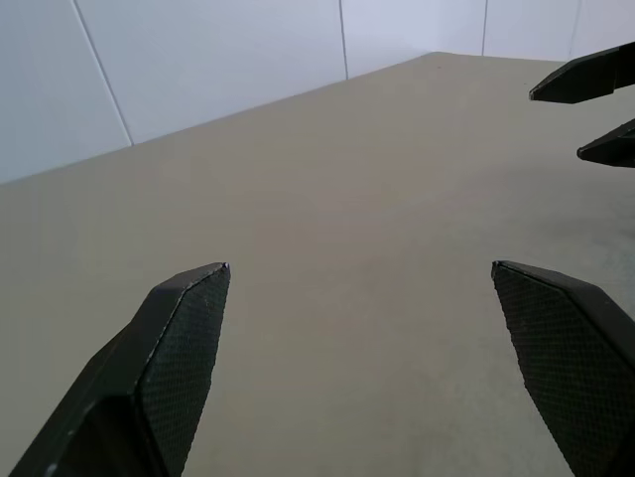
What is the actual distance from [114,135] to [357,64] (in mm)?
445

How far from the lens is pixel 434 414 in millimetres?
159

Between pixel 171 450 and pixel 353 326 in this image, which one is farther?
pixel 353 326

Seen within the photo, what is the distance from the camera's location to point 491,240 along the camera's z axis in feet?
0.854

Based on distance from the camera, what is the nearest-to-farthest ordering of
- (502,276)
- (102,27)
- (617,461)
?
(617,461) < (502,276) < (102,27)

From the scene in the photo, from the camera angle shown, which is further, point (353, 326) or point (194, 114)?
point (194, 114)

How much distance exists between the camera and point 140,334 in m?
0.064

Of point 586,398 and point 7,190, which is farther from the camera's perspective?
point 7,190

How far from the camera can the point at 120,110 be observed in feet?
1.704

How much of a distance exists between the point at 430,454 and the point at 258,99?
578mm

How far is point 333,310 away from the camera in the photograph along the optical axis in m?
0.222

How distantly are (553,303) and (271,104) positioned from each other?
2.195ft

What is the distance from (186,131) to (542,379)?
593 millimetres

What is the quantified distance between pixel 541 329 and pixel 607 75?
0.239m

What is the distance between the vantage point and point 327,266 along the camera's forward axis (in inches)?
10.12

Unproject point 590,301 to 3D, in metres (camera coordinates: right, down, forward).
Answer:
(0.050, 0.011, 0.071)

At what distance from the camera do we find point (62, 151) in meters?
0.505

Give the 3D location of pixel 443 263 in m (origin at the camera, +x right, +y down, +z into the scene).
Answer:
(0.078, 0.015, 0.247)

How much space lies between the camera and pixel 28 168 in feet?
1.620

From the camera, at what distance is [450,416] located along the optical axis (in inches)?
6.21

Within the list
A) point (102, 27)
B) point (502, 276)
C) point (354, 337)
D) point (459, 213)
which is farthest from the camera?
point (102, 27)

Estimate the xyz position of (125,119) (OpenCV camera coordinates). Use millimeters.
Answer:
(-264, -163, 526)

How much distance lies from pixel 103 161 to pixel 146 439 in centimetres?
55.8
